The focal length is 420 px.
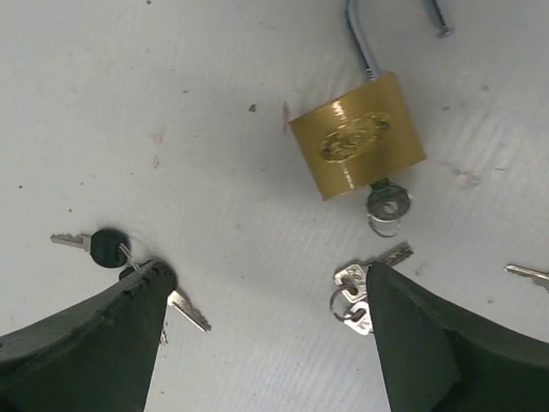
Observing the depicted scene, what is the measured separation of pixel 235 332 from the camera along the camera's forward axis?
0.780ft

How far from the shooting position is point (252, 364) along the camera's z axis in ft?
0.791

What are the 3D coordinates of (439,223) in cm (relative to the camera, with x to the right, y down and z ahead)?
(7.7, 0.8, 19.3)

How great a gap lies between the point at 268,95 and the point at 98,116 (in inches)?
3.68

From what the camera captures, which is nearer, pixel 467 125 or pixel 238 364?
pixel 467 125

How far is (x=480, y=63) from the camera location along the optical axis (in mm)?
171

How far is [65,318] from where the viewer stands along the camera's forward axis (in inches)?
3.59

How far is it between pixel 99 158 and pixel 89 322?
15.9 centimetres

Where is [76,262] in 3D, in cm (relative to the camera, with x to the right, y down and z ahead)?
(-12.1, 3.5, 25.2)

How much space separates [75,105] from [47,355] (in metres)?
0.185

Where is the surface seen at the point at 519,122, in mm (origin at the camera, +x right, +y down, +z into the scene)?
(102, -35, 174)

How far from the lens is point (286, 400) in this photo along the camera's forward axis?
0.243 metres

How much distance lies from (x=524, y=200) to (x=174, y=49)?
0.174 meters

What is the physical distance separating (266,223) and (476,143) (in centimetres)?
10.4

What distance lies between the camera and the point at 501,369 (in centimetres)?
6.4

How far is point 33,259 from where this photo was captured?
10.22 inches

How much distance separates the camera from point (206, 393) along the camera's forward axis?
10.08 inches

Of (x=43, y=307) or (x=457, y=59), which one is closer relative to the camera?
(x=457, y=59)

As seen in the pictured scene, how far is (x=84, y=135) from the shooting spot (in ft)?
0.739

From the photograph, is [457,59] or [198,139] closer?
[457,59]

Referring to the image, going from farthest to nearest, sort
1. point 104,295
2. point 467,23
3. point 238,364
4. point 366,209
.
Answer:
point 238,364 → point 366,209 → point 467,23 → point 104,295

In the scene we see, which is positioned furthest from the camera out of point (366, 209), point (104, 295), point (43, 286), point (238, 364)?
point (43, 286)

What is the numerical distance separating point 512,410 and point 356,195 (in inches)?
5.62
